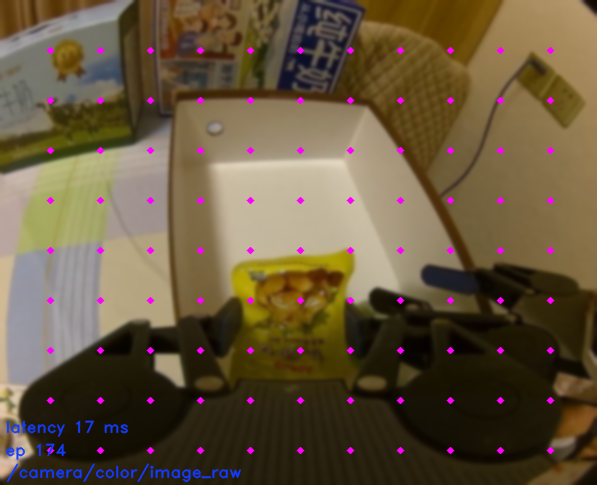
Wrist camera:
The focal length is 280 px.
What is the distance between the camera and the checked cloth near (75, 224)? 269 millimeters.
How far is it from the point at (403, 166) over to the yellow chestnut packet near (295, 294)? 226 millimeters.
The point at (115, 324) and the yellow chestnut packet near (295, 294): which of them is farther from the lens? The point at (115, 324).
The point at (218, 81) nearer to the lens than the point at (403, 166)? Nope.
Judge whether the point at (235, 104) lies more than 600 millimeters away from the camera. Nope.
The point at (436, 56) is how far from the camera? 442 millimeters.
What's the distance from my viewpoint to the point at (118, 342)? 75 millimeters.
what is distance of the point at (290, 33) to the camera 303 millimeters.
